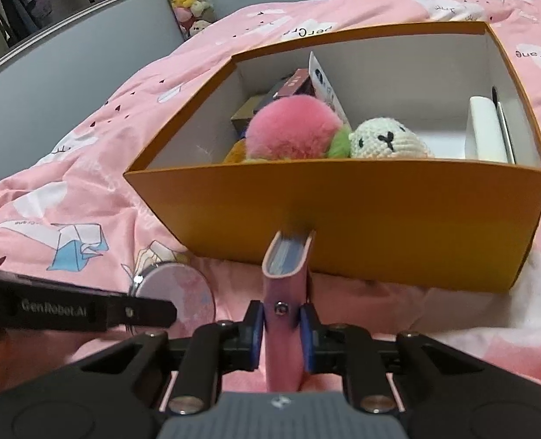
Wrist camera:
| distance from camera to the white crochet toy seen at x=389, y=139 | 21.9 cm |
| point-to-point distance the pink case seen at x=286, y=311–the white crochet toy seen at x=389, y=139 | 15.5 cm |
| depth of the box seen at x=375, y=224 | 18.5 cm |
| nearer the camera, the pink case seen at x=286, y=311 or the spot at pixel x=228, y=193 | the pink case seen at x=286, y=311 |
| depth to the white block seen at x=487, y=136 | 20.6 cm |
